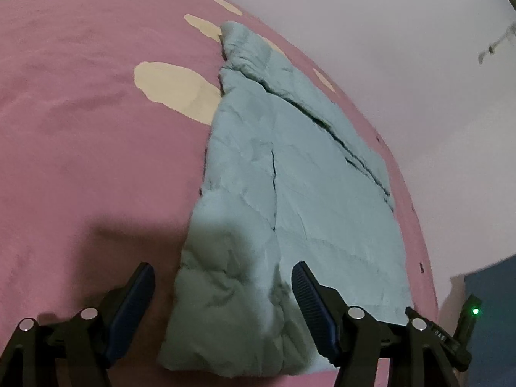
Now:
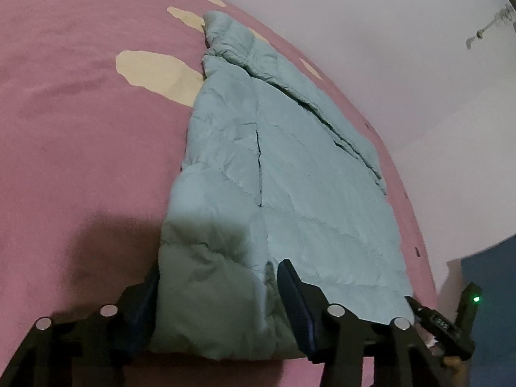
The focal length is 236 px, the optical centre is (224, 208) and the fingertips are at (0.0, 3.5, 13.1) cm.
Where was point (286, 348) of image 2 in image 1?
[291, 366]
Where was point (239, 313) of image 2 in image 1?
[252, 334]
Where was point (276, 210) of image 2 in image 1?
[289, 233]
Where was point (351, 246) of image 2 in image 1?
[358, 267]
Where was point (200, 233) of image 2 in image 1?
[219, 259]
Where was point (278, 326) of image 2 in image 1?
[285, 345]
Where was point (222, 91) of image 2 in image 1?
[240, 108]
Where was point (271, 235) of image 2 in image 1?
[283, 258]
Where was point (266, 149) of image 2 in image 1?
[281, 170]
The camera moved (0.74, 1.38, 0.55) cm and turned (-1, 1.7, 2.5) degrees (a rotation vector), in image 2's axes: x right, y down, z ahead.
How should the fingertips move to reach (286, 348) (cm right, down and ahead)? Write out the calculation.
Match in image 1: (291, 366)
Lens distortion: too large to triangulate
Estimated depth ≈ 11.1 cm
Right of the camera ≈ 3.5 cm
Down from the camera ≈ 7.8 cm
Offset = (right, down, depth) - fingertips = (3.5, 7.8, 11.1) - (0.0, 3.5, 13.1) = (3.5, 4.3, -2.0) cm
Between the fingers? no
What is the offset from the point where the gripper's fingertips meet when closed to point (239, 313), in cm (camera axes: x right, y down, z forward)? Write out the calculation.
Match in image 1: (252, 334)
Lens distortion: too large to triangulate
Estimated depth ≈ 11.1 cm
Right of the camera ≈ 0.8 cm
Down from the camera ≈ 5.3 cm
Offset = (right, down, depth) - fingertips = (0.8, 5.3, 11.1) - (0.0, 3.5, 13.1) = (0.8, 1.8, -2.0) cm
Between the fingers? maybe
